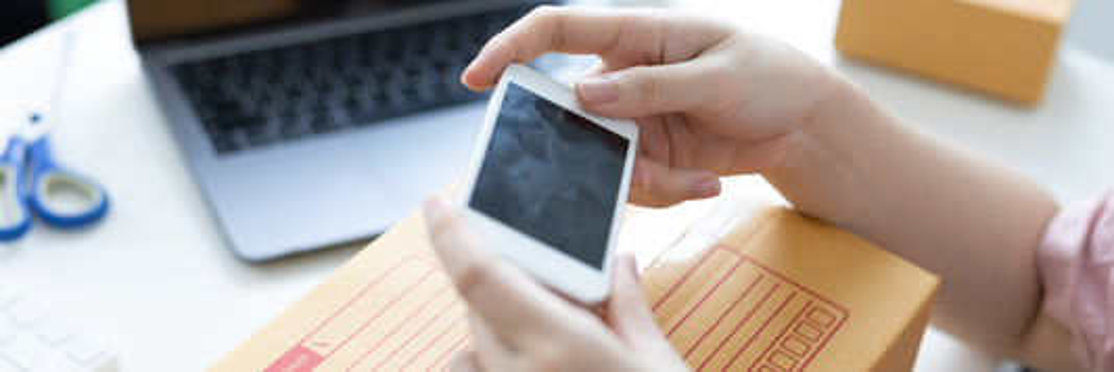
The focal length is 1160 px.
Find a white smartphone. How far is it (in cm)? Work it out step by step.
Pixel: (550, 182)
Edges: (519, 65), (582, 301)
Size in pixels = √((582 - 519)² + (301 - 65)²) = 244 px
Physical size ≈ 10.8 cm
Distance from the camera = focal length × physical size / size in pixels = 1160 × 10.8 / 244 = 51.3 cm
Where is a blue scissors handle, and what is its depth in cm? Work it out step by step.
Pixel: (61, 184)
Edges: (30, 149), (93, 220)
Size in pixels = √((93 - 30)² + (220 - 149)²) = 95 px
Physical size ≈ 5.7 cm
Distance from the camera = focal length × physical size / size in pixels = 1160 × 5.7 / 95 = 69.6 cm
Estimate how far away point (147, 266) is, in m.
0.671
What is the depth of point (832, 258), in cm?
60.3
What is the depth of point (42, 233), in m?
0.681
